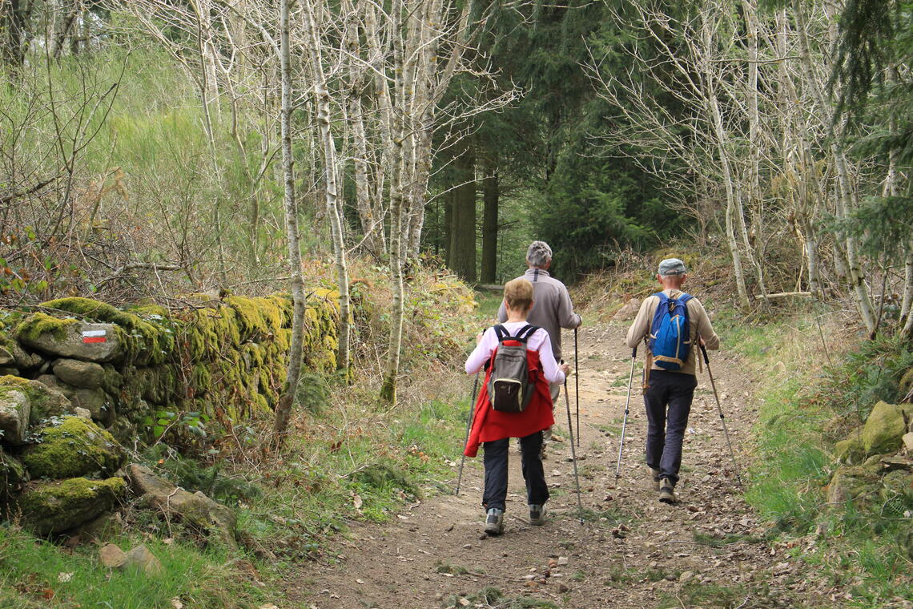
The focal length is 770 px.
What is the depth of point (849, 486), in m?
5.535
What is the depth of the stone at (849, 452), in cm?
610.5
